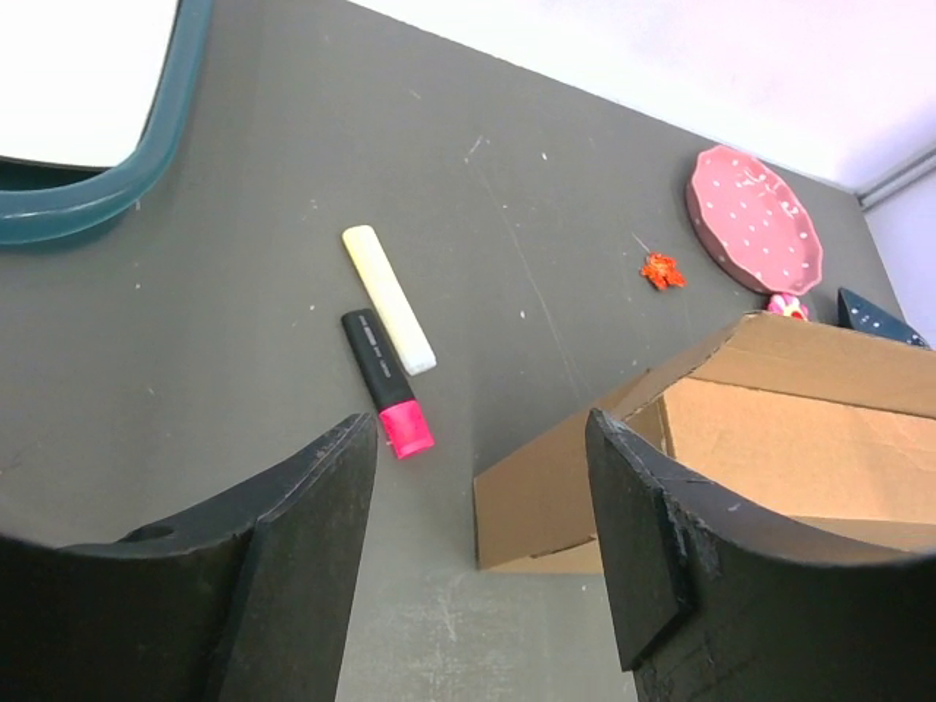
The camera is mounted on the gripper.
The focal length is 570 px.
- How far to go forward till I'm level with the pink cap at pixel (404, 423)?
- 121 mm along the approach axis.
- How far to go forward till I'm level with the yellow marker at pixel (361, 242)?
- 240 mm along the approach axis.
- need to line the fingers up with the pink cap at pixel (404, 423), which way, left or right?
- I'm going with left.
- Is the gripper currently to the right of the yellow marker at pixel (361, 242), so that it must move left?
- Yes.
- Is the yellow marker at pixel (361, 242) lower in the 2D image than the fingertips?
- No.
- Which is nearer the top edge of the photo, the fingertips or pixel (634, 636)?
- The fingertips are nearer the top of the photo than pixel (634, 636).
